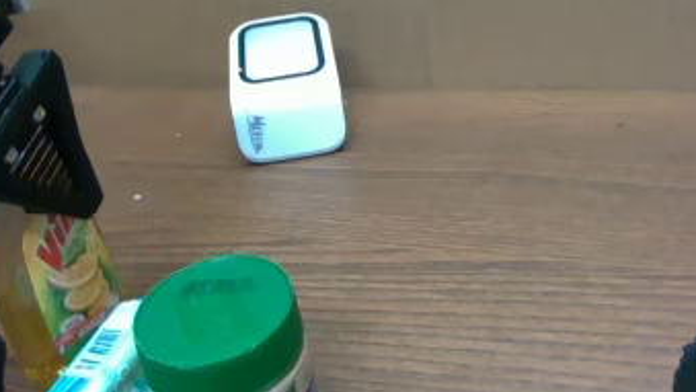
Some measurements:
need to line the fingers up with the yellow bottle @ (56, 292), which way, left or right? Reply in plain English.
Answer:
Should be left.
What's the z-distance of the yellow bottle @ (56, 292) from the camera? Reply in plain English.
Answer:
About 309 mm from the camera.
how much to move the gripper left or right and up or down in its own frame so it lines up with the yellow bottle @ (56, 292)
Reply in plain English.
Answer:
Move the gripper 143 mm to the left and 130 mm down.
